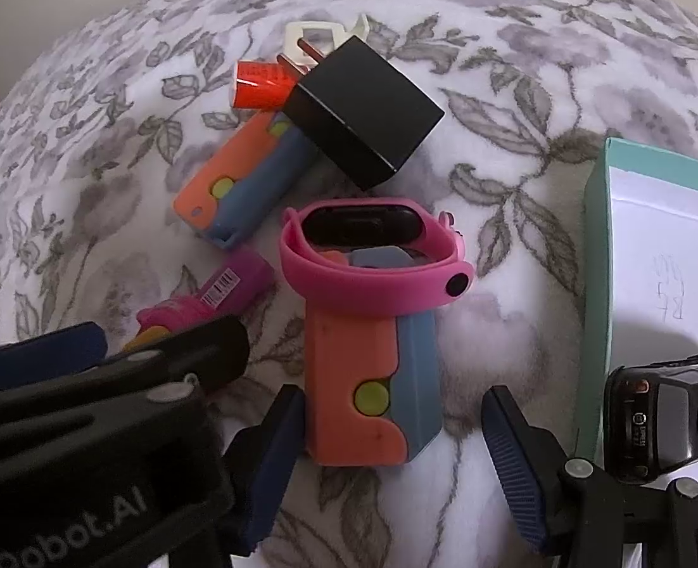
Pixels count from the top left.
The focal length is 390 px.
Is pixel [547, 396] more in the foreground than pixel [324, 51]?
Yes.
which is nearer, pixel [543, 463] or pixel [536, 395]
It's pixel [543, 463].
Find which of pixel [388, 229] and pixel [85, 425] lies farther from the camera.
Pixel [388, 229] is the farther one.
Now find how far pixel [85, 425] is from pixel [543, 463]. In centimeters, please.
The distance is about 8.6 cm.
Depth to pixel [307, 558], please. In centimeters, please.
Approximately 10.9 cm.
